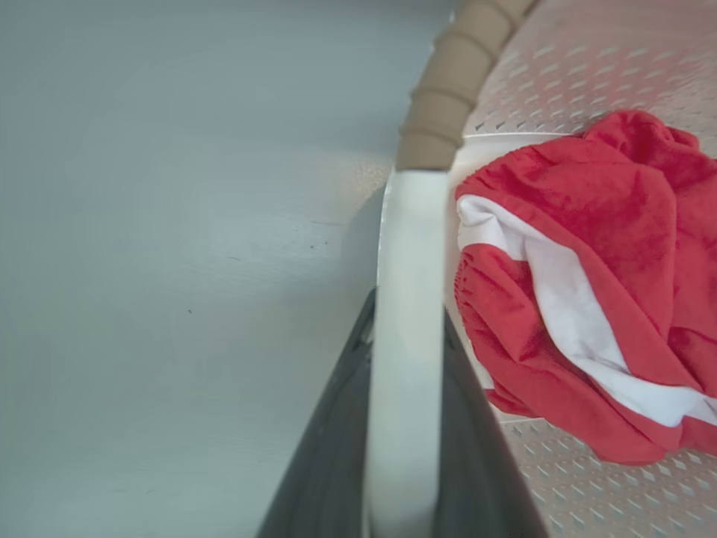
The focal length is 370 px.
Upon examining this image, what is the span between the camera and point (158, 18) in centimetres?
20.6

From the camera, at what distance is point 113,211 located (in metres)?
0.21

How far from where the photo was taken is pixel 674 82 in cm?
14.1

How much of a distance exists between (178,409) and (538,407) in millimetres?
196

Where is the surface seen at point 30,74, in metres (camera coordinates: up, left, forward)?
(0.103, 0.172, 0.203)

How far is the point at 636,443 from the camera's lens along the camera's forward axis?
14.4cm

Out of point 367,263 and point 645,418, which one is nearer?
point 645,418

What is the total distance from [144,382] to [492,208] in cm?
21.1

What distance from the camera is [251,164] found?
216 millimetres

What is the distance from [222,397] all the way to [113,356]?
63 mm

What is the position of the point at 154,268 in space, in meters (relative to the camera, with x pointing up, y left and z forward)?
(0.000, 0.111, 0.212)

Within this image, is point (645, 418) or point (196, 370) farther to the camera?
point (196, 370)

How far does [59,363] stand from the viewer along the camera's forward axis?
211 millimetres

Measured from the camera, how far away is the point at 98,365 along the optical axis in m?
0.21

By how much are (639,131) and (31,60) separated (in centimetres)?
31.6

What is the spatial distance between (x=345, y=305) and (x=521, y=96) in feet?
0.46

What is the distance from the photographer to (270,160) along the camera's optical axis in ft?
0.71

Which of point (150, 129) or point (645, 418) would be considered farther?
point (150, 129)

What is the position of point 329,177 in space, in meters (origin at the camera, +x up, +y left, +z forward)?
(0.053, 0.016, 0.216)

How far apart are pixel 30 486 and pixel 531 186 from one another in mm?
323

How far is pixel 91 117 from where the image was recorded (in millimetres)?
208
